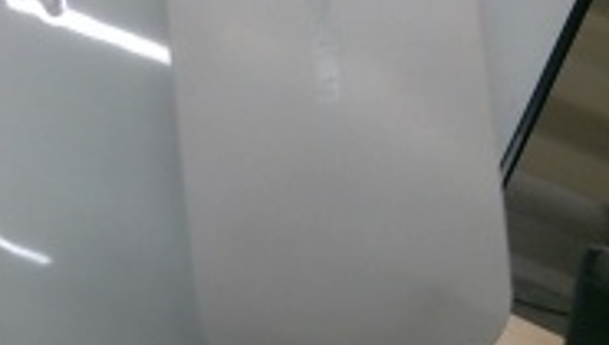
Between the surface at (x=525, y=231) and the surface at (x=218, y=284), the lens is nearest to the surface at (x=218, y=284).
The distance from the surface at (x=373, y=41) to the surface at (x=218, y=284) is 64 millimetres.
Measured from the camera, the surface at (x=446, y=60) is 167 millimetres away.
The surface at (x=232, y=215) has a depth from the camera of 155 millimetres.
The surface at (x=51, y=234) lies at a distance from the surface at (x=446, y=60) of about 98 millimetres.
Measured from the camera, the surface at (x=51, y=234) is 164 millimetres away.
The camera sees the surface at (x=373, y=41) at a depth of 166 millimetres.
